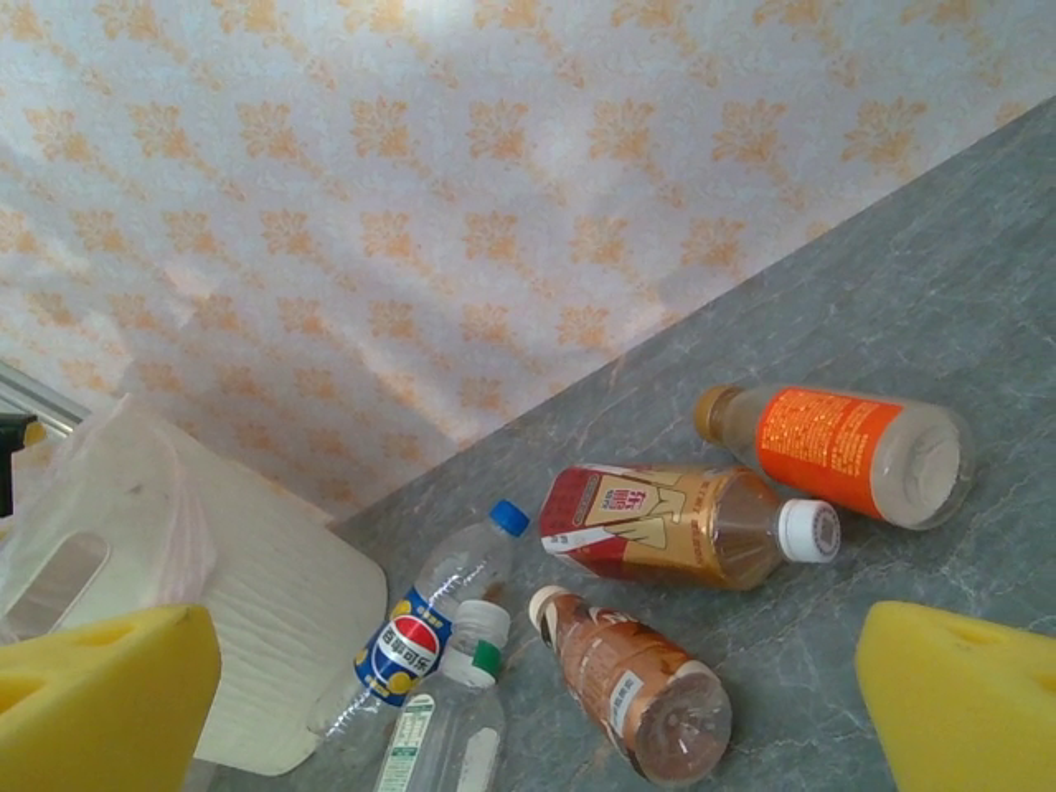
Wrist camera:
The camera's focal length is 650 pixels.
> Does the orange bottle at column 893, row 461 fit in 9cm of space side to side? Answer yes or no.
yes
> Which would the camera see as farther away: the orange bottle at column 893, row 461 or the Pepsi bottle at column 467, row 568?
the Pepsi bottle
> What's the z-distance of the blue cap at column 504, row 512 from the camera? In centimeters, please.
50.0cm
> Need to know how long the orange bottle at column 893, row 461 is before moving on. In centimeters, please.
15.9cm
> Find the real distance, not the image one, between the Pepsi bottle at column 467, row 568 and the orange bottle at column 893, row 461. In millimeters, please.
311mm
